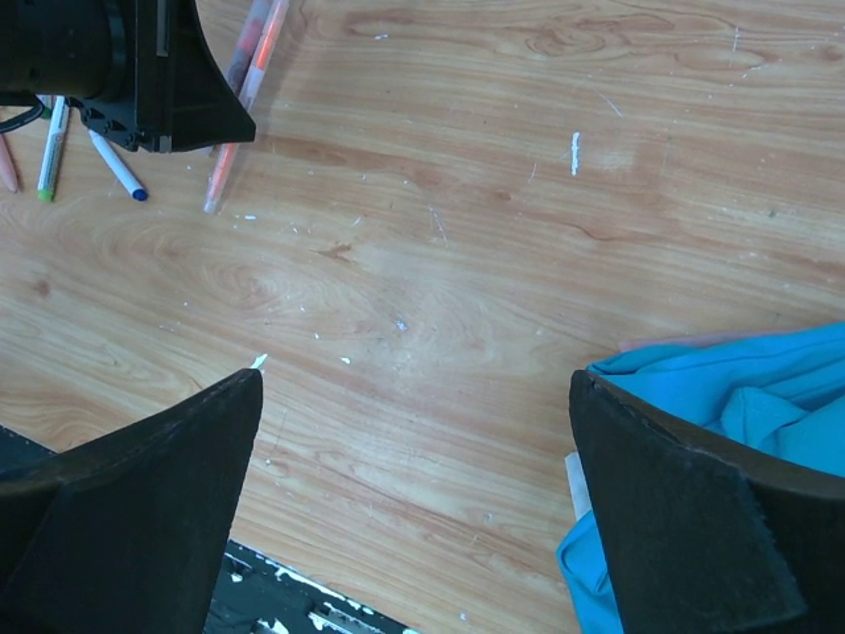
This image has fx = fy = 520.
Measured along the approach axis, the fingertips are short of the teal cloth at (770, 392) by 39 millimeters.
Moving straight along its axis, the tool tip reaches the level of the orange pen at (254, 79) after 283 millimeters.
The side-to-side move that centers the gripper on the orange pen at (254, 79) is 112 millimeters left.
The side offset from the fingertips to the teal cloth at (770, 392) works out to 164 millimeters right.
